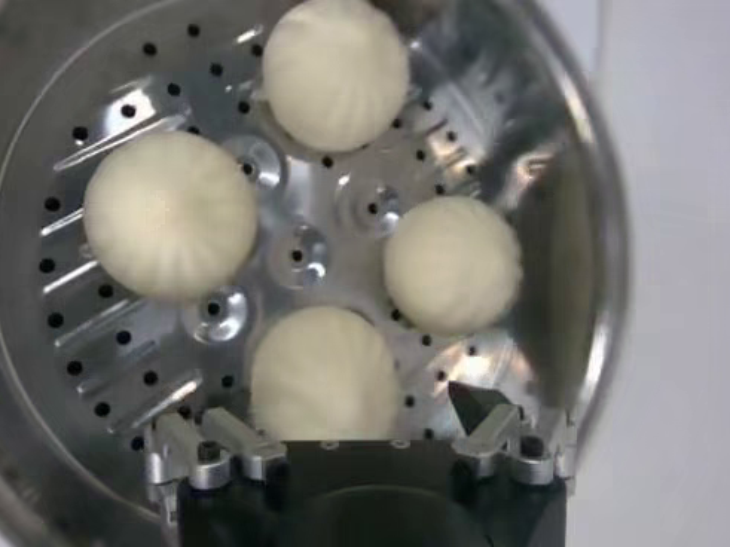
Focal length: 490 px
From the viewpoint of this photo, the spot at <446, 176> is 29.2 cm away.
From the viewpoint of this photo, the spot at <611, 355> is 23.4 cm away.
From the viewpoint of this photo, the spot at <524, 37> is 24.9 cm away.
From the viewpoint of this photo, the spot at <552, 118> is 25.8 cm away.
